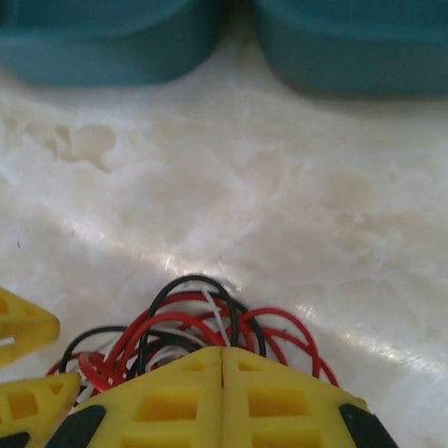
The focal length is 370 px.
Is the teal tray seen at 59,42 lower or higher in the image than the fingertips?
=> higher
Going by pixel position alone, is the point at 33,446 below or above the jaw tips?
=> below
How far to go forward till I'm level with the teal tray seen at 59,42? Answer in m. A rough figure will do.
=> 0.10 m
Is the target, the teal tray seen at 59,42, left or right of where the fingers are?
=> left
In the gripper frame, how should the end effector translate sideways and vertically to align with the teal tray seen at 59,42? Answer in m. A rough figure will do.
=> left 0.07 m, up 0.08 m
